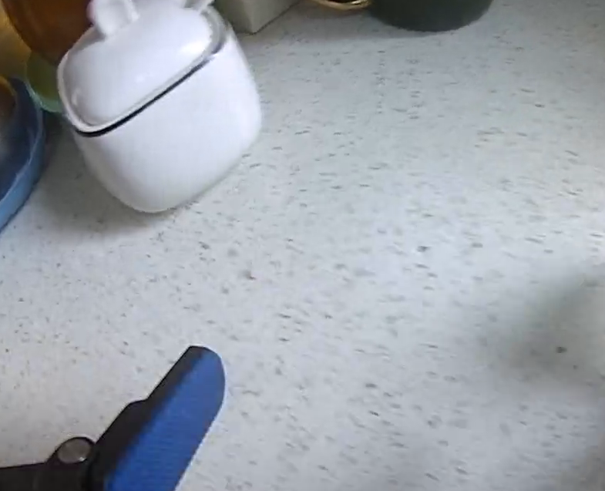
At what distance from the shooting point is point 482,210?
0.19 meters

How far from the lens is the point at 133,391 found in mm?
191

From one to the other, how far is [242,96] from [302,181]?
1.90 inches

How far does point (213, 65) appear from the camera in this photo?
17.4cm

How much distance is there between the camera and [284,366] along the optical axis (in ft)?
0.60

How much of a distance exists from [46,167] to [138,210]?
0.09m

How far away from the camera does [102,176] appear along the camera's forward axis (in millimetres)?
190

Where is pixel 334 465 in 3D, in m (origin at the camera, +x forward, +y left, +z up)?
(0.163, -0.008, -0.082)

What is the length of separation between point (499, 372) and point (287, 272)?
95 mm

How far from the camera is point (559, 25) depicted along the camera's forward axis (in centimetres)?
23.3

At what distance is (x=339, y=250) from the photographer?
0.653ft

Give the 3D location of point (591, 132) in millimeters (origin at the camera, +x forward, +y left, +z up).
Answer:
(198, -143, 57)

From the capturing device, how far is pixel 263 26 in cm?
27.0

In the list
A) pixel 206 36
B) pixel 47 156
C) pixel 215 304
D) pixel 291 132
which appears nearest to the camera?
pixel 206 36

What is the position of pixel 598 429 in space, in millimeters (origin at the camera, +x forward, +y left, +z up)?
(144, -108, -75)

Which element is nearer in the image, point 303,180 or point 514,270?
point 514,270

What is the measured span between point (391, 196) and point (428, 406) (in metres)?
0.09

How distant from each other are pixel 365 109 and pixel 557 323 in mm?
138

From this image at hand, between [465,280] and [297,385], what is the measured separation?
0.08 meters

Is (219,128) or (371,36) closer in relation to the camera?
(219,128)

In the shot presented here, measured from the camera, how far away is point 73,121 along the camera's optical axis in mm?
170

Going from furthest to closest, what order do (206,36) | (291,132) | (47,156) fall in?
(47,156) > (291,132) > (206,36)

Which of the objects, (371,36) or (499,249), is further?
(371,36)
